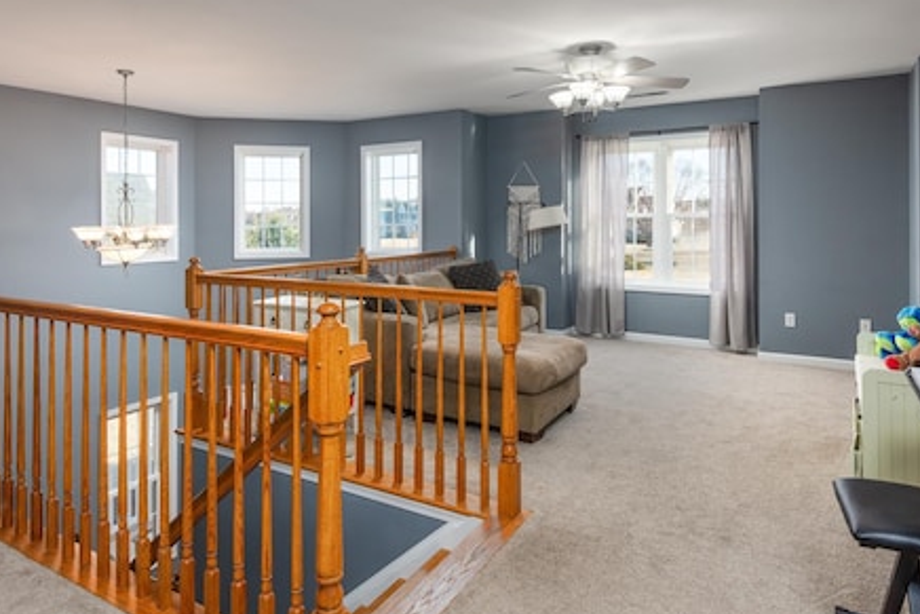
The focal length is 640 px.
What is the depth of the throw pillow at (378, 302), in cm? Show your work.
Edges: (377, 265), (377, 312)
Real span ≈ 34.3 cm
Span in pixels = 312 - 265 = 47 px
Depth = focal length * real span / span in pixels = 640 * 34.3 / 47 = 467.1 cm
